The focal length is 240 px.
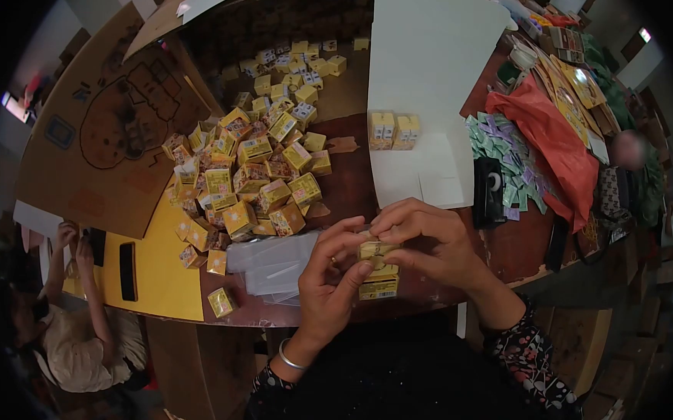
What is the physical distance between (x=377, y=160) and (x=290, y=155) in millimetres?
195

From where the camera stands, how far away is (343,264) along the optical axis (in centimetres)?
29.2

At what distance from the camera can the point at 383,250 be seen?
0.249 m

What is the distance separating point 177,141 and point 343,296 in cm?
47.9

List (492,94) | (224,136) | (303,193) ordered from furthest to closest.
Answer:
(492,94), (303,193), (224,136)

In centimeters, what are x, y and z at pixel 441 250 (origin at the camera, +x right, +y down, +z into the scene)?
(11.0, 4.2, 22.7)

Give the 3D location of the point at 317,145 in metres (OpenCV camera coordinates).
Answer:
(-0.039, -0.132, 0.471)

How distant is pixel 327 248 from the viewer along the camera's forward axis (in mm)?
234

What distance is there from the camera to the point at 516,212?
45.5 cm

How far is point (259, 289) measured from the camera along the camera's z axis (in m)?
0.395

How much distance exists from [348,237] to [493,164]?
1.325 ft

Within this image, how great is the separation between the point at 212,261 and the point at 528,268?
724 millimetres

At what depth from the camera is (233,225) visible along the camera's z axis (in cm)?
38.3

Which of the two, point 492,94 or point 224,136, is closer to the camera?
point 224,136

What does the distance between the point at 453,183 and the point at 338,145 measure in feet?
0.900

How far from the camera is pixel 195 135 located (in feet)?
1.491

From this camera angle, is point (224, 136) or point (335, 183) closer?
point (224, 136)

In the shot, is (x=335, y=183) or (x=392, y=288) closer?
(x=392, y=288)

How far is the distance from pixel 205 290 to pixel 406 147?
540mm

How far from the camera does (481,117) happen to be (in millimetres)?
517

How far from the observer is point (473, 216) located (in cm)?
45.4

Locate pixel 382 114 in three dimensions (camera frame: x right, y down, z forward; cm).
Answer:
(9.0, -19.0, 43.5)

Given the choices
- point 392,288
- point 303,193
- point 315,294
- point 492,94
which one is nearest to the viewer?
point 315,294
